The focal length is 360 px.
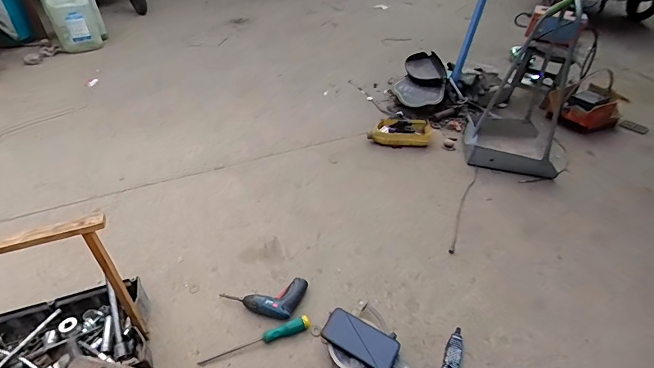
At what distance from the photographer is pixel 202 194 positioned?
121.1cm

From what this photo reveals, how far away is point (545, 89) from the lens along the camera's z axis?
139.3cm

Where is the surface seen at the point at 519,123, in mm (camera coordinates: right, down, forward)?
(681, -212, 1296)

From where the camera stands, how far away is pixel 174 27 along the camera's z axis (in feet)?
7.627

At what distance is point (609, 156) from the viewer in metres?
1.188

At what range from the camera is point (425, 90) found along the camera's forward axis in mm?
1509

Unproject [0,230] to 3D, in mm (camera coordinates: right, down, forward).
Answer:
(-945, 135, 1037)

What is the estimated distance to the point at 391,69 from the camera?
6.060 feet

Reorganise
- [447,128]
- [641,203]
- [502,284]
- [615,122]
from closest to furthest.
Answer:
[502,284]
[641,203]
[615,122]
[447,128]

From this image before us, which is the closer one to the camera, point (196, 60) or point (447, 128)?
point (447, 128)

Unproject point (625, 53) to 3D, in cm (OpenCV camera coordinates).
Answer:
(98.7, -43.2, 121.5)

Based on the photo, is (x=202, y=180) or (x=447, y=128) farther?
(x=447, y=128)

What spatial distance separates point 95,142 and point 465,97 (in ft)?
4.906

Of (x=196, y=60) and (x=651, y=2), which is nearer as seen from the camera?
(x=651, y=2)

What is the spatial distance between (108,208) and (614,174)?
63.49 inches

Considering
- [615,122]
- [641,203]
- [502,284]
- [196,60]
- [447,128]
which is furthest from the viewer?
[196,60]

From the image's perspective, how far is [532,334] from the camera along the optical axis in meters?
0.833

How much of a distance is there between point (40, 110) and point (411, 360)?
1733mm

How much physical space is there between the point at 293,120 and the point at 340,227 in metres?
0.627

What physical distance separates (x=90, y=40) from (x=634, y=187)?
8.489 ft

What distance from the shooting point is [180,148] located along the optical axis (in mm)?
1435

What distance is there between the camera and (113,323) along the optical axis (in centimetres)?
79.6

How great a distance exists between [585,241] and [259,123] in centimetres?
120.2
